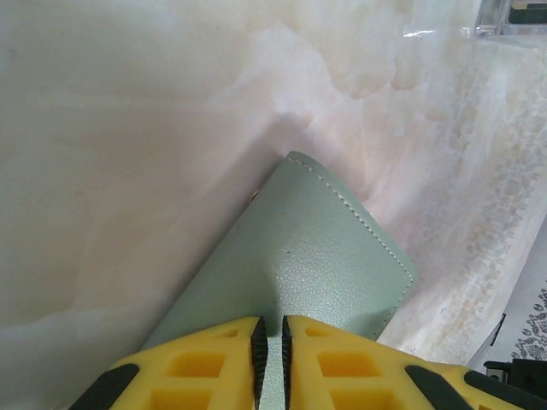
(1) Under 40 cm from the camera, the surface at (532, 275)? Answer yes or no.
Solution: no
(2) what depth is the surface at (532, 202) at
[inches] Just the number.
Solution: 17.0
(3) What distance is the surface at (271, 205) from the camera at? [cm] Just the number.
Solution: 8.7
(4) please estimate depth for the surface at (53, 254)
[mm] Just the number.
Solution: 65
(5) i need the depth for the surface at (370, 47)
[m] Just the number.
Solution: 0.107
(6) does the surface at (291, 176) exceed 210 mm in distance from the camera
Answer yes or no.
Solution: no
